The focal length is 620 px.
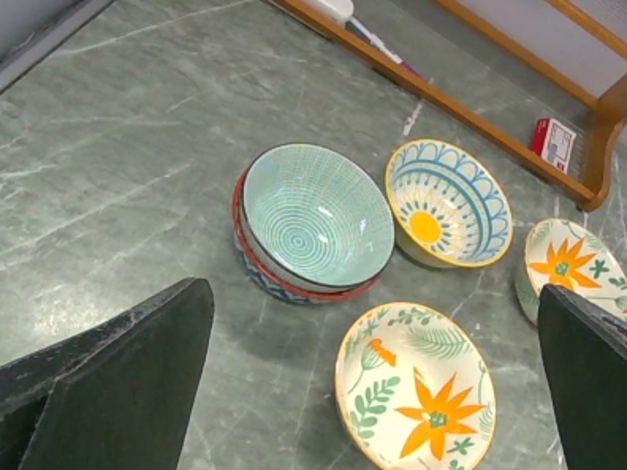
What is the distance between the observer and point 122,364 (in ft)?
0.347

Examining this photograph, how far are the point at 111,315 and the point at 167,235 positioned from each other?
70 millimetres

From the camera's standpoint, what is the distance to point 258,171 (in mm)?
425

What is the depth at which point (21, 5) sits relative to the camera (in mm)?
473

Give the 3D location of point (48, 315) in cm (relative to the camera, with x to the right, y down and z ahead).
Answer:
(-15.9, 4.9, 39.2)

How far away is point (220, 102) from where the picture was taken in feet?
1.732

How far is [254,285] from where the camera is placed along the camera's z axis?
455 mm

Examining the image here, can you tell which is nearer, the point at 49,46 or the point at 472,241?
the point at 49,46

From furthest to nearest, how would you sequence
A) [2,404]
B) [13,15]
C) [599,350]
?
[13,15], [599,350], [2,404]

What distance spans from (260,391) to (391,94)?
13.37 inches

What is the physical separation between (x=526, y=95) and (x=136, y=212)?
0.486 m

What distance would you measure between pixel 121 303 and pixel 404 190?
253mm

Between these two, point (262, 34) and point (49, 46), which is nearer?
point (49, 46)

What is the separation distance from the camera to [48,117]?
0.457 m

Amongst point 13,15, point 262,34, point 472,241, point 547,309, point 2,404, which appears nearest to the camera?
point 2,404

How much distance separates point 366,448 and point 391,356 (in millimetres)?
93

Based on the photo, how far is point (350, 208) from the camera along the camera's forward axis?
0.452m

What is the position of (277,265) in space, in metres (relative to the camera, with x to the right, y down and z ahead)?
(-0.021, 0.018, 0.390)

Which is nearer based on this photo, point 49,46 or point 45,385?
point 45,385

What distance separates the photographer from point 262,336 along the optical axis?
1.438 feet

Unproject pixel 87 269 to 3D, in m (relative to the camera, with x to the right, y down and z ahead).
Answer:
(-0.144, 0.022, 0.415)

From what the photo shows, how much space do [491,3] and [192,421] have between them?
0.575 m

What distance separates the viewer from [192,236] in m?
0.455
